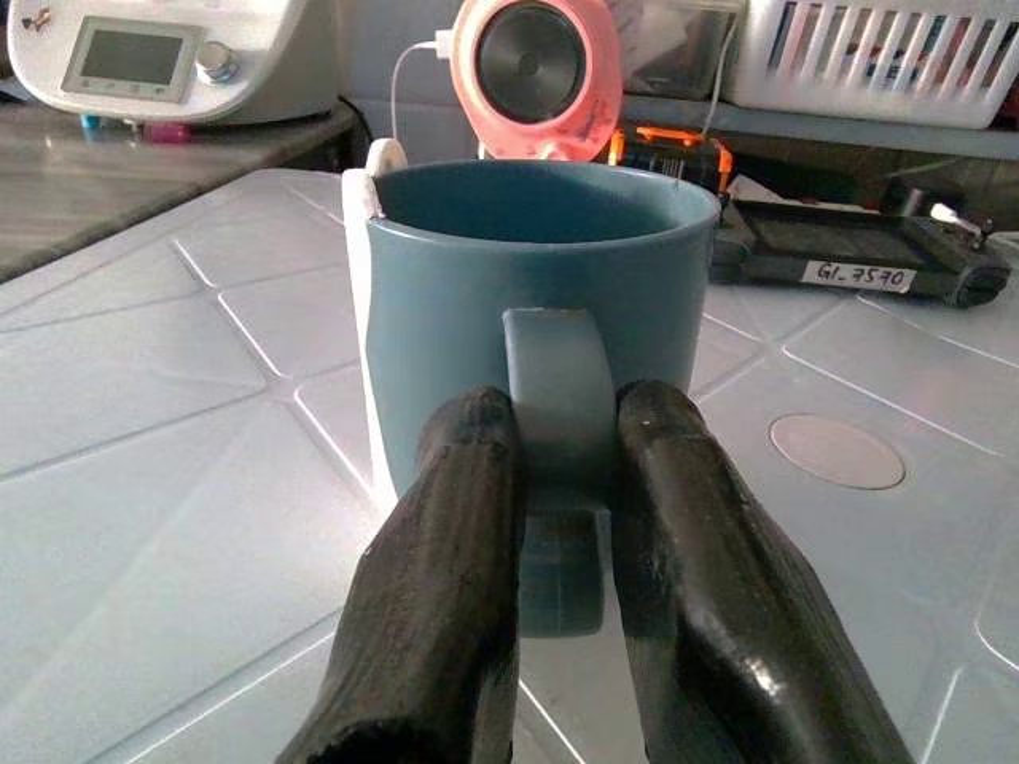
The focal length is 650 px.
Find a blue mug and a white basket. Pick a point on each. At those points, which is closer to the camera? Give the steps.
Blue mug: at (546, 282), depth: about 10.4 cm
White basket: at (929, 62), depth: about 48.8 cm
Comparison: 10.4 < 48.8
Answer: blue mug
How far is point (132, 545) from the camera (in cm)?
16.0
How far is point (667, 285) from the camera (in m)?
0.117
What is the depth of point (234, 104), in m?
0.584
